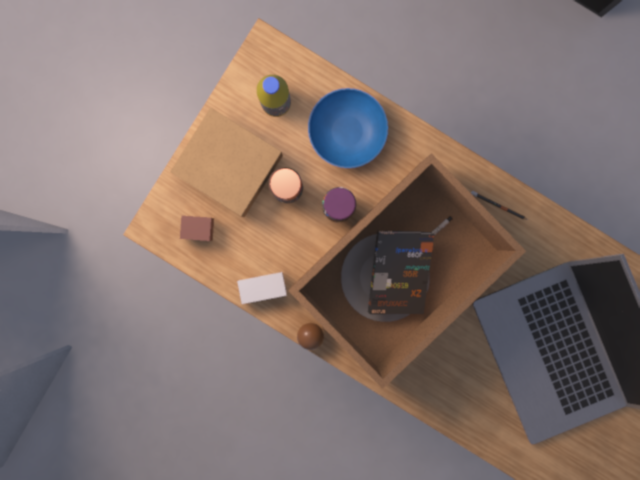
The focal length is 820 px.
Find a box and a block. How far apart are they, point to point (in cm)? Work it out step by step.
Box: at (227, 162), depth ≈ 166.9 cm
Block: at (262, 287), depth ≈ 169.7 cm
Gap in the image plane ≈ 26.4 cm
Depth gap = 169.7 − 166.9 = 2.8 cm
Straight-line distance = √(gap in the image plane² + depth gap²) = √(26.4² + 2.8²) = 26.5 cm
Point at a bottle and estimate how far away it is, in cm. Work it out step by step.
Pixel: (273, 95)
Edge pixels: (259, 99), (288, 92)
Span in the image = √((288 − 259)² + (99 − 92)²) = 30 px
True span ≈ 5.8 cm
Distance = focal length × true span ÷ span in the image = 820 × 5.8 ÷ 30 = 158.5 cm
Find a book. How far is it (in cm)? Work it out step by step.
Pixel: (400, 272)
Edge pixels: (396, 313), (405, 231)
Span in the image = √((405 − 396)² + (313 − 231)²) = 82 px
True span ≈ 17.5 cm
Distance = focal length × true span ÷ span in the image = 820 × 17.5 ÷ 82 = 175.0 cm
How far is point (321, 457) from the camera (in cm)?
265.1
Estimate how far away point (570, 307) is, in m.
1.731
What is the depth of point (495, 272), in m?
1.575
